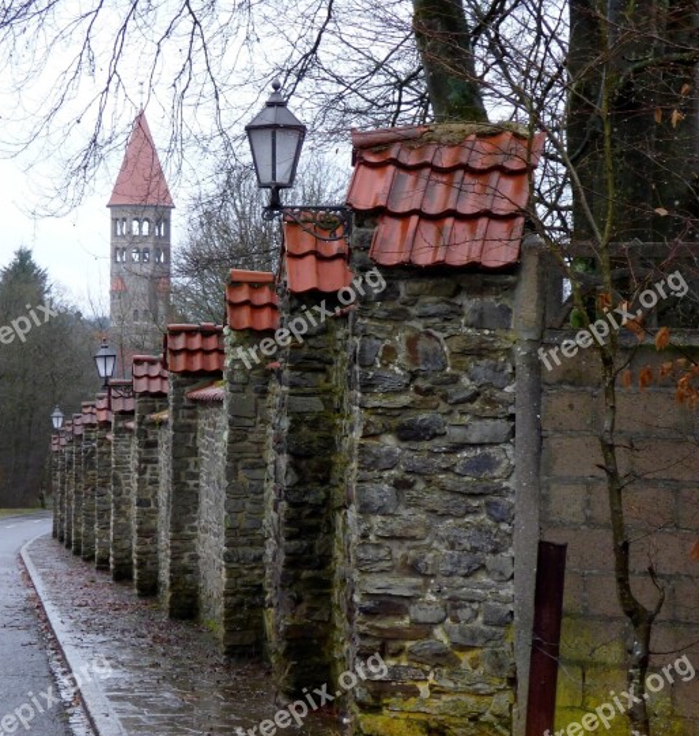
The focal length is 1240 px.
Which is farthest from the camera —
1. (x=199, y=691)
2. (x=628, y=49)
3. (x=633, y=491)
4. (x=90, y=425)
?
(x=90, y=425)

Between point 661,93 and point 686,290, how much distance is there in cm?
172

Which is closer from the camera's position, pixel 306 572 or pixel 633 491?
pixel 633 491

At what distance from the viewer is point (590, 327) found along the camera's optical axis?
6053 mm

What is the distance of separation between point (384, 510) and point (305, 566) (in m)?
2.67

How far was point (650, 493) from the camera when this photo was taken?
6349 millimetres

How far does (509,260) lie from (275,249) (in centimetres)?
904

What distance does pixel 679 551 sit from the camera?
631 centimetres

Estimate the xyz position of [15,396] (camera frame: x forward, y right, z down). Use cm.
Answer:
(5766, -1558, 133)

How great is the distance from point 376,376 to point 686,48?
2.66 metres

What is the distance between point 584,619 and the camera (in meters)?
6.42

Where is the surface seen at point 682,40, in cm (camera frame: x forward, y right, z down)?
(827, 223, -219)

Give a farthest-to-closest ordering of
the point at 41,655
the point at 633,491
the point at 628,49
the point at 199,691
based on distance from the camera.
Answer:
the point at 41,655 → the point at 199,691 → the point at 628,49 → the point at 633,491

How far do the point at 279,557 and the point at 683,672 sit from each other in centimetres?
364

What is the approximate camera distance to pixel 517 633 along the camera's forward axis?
21.3ft

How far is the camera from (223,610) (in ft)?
37.9

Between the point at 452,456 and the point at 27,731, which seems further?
the point at 27,731

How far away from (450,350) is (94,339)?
50.9 m

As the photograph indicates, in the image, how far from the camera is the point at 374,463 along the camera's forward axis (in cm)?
662

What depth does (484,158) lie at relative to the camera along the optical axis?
22.4ft

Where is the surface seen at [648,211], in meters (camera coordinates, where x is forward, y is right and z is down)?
(6.69, 1.62, -0.85)

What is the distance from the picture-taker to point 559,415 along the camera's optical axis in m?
6.49

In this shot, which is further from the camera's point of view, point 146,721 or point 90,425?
point 90,425
